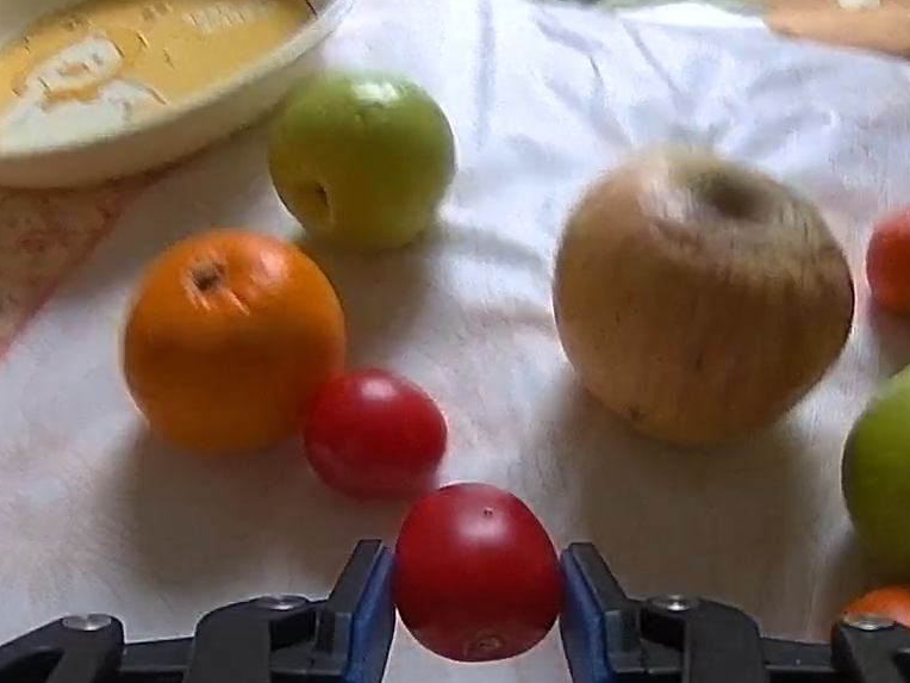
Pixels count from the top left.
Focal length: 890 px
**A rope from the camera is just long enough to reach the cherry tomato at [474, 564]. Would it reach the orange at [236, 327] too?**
No.

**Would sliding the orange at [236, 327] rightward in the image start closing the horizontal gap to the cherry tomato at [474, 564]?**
Yes.

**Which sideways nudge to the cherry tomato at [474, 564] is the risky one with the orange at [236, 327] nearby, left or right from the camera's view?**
Left.

